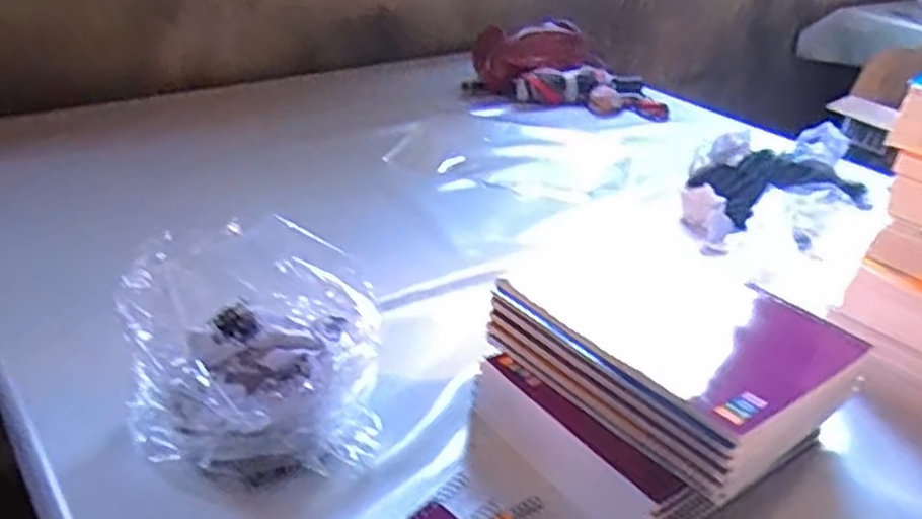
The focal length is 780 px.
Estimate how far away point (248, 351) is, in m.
0.573
